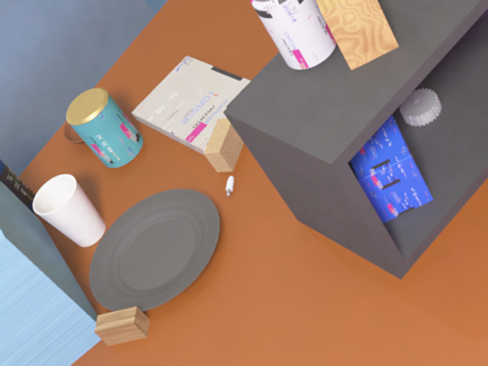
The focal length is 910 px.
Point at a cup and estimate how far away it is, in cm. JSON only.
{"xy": [72, 213], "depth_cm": 126.1}
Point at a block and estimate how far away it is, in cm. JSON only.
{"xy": [122, 325], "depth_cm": 113.3}
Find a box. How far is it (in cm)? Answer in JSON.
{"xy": [223, 146], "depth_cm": 125.6}
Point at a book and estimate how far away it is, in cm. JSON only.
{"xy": [190, 102], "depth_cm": 139.4}
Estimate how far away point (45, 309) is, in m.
1.117
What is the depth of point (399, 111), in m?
1.174
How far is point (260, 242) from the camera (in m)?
1.162
